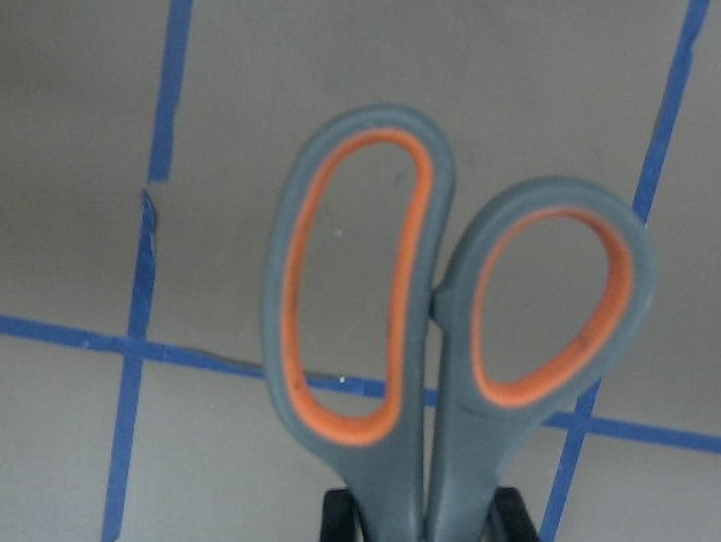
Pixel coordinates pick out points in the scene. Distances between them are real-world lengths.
The straight-line distance between pixel 161,233 and pixel 197,62 is 0.083 meters.
Relative to the camera, pixel 161,233 sits at a depth of 0.328 meters.
Pixel 197,62 has a depth from the camera of 0.313 meters.
From the viewpoint of this photo, pixel 398,150 is 0.326 meters away.
Pixel 84,498 is at a depth of 0.352 meters.
